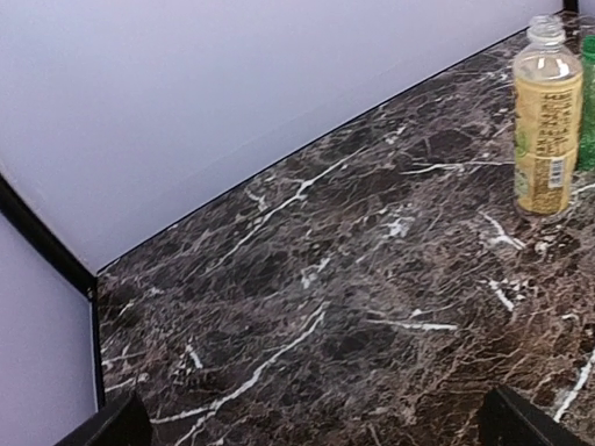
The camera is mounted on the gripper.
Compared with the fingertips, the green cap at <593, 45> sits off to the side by 11.3 in to the right.
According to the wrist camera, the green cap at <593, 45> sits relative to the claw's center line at 4.2 in up.
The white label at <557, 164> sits 12.3 in from the camera.
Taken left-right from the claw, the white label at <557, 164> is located 8.8 in to the right.
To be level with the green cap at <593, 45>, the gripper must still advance 11.3 in.
